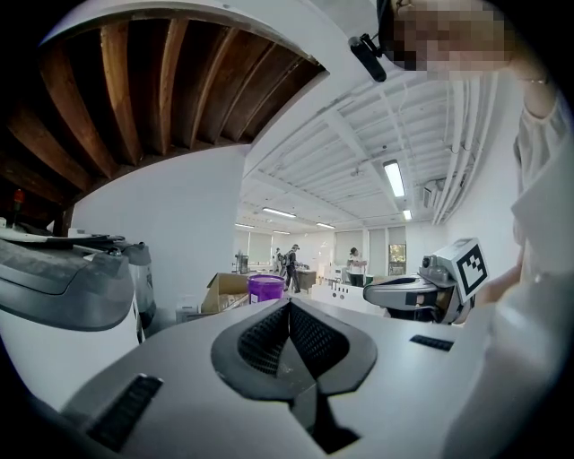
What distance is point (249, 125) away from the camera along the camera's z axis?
53.16 inches

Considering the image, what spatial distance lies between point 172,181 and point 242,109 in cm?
96.1

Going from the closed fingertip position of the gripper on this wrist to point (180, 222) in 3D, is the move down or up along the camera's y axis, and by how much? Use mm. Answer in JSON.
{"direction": "up", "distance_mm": 120}

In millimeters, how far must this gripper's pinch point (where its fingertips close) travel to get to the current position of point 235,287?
1058

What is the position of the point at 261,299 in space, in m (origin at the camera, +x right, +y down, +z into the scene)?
(-0.099, 0.273, 0.484)

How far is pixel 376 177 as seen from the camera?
1950mm

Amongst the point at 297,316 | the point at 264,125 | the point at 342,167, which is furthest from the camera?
the point at 342,167

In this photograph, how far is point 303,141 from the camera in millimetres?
1661

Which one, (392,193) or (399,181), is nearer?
(399,181)

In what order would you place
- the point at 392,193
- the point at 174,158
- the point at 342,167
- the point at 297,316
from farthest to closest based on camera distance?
the point at 392,193 → the point at 342,167 → the point at 174,158 → the point at 297,316

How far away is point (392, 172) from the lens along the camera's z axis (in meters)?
1.490

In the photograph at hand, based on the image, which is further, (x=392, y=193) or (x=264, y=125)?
(x=392, y=193)

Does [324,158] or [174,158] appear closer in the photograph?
[174,158]

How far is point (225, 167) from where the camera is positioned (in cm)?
140.3

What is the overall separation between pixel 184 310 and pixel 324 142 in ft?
7.770

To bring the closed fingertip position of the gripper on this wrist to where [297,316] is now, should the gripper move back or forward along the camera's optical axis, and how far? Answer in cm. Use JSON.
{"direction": "back", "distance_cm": 2.0}

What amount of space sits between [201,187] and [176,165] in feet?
1.149

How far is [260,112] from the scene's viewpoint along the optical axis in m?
1.167

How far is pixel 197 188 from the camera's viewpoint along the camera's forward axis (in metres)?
1.197

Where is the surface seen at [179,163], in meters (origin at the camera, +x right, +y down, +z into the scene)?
(-1.075, -0.667, 1.062)

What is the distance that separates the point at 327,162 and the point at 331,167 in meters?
0.146

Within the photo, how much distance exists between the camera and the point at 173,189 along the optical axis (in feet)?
3.398

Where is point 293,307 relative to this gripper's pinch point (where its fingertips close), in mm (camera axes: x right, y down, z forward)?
(-3, 8, -14)

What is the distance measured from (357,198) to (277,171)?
86.74 inches

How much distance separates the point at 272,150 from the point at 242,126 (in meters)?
0.472

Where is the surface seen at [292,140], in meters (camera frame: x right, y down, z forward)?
(0.068, -1.025, 1.371)

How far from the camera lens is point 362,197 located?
10.395 ft
